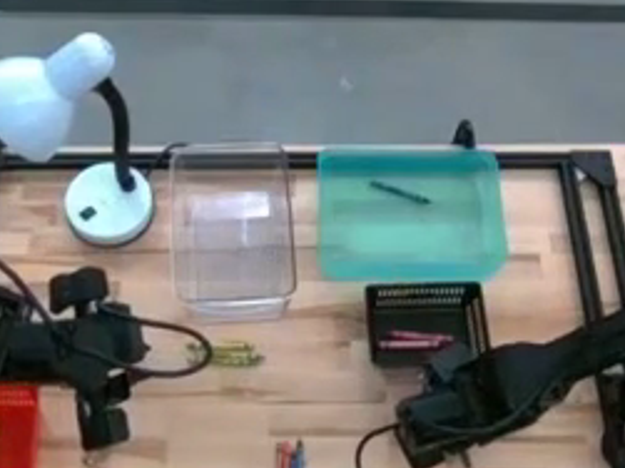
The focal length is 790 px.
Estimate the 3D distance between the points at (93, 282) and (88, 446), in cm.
16.5
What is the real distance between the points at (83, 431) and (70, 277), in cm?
15.9
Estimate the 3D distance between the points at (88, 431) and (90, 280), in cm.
15.3
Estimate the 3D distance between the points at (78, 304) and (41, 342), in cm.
16.9
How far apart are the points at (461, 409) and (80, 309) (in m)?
0.407
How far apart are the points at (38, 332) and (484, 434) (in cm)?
44.6
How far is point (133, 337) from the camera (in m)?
0.757
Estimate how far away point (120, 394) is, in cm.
80.4
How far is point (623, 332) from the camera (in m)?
0.706
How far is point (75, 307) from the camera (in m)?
0.823
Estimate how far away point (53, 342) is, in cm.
65.7
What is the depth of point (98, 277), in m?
0.821
